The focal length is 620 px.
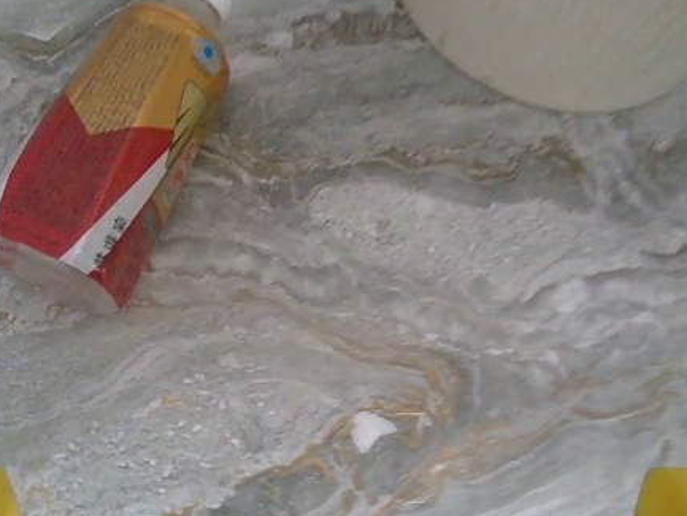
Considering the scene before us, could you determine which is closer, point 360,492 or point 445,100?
point 360,492

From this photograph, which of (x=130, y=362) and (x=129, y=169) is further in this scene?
(x=130, y=362)

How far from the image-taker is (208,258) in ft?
1.05

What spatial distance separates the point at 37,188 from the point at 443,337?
20.4 centimetres

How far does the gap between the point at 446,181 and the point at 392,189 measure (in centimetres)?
3.2

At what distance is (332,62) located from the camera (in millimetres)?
377

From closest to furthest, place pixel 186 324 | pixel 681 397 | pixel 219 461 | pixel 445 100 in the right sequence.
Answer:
pixel 219 461 < pixel 186 324 < pixel 681 397 < pixel 445 100

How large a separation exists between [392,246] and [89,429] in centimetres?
17.6

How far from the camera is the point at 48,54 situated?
0.35m

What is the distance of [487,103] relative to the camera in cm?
38.0

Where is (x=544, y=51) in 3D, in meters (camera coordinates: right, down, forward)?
(0.106, -0.109, 0.335)

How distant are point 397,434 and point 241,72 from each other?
22.1 centimetres

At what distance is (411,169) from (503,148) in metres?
0.06

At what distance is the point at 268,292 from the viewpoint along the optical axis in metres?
0.32

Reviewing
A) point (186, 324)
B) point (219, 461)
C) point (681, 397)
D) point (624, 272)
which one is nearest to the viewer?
point (219, 461)

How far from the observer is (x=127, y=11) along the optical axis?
0.30 m

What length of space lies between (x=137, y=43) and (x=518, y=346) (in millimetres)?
240

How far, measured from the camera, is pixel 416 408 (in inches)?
12.10

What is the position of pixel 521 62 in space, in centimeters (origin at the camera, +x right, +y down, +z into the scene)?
(9.8, -10.8, 34.9)

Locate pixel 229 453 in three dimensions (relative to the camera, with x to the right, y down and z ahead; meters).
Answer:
(-0.053, 0.091, 0.287)

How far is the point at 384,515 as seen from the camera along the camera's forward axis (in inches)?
11.28

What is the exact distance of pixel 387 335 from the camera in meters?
0.32

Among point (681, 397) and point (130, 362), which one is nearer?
point (130, 362)
